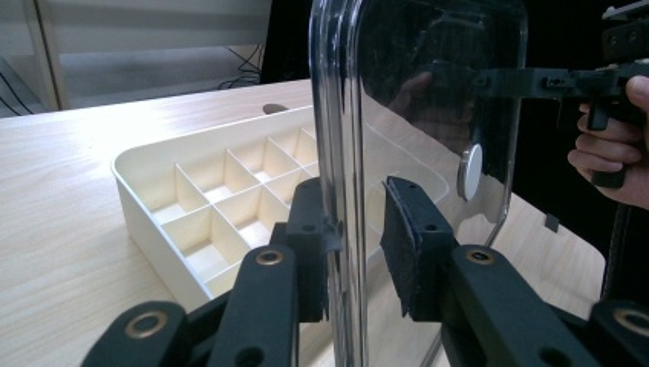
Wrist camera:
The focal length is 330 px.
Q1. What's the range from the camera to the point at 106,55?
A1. about 62.7 inches

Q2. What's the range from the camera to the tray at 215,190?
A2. about 14.5 inches

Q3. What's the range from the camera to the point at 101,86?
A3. about 59.7 inches

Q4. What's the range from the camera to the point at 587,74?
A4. about 11.0 inches

